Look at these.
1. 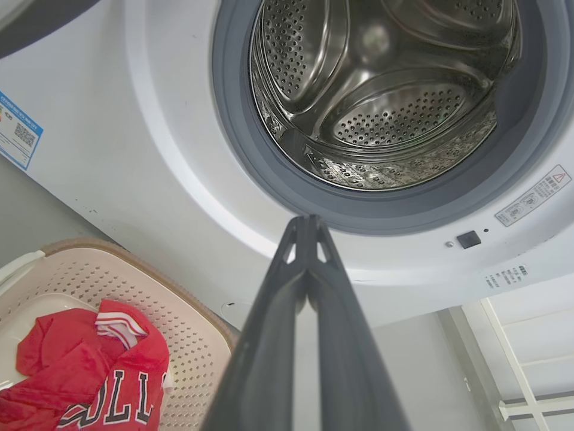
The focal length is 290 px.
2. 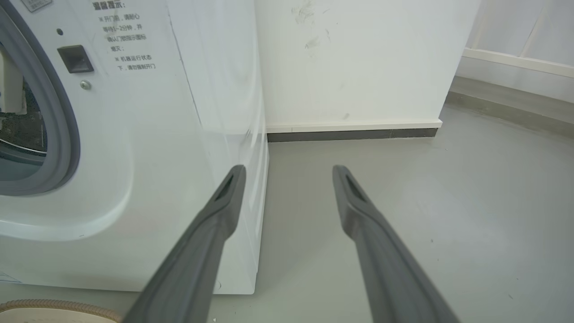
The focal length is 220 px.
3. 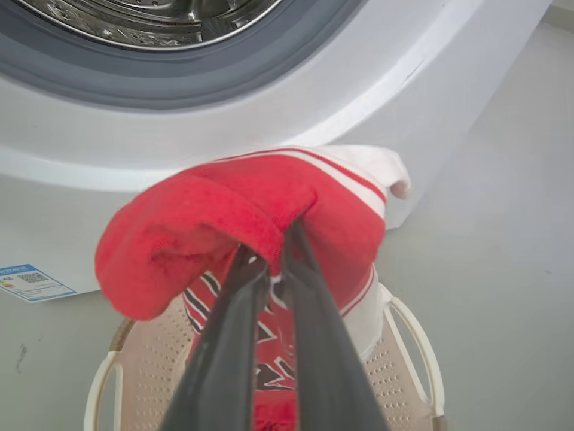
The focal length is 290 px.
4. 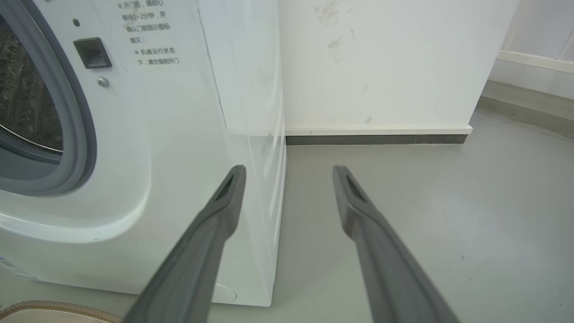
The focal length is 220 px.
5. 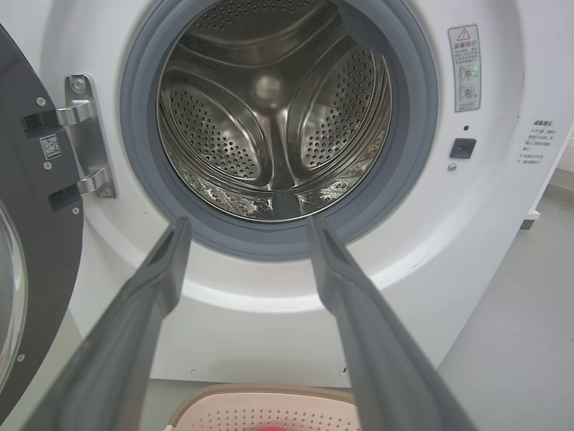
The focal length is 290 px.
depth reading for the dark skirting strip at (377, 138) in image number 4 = 836 mm.
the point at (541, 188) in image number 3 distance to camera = 615 mm.
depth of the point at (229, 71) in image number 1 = 294 mm.
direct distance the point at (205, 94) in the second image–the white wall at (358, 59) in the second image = 658 mm.
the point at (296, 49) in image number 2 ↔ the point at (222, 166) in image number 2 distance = 588 mm.
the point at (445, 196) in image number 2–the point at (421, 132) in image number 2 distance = 318 mm.
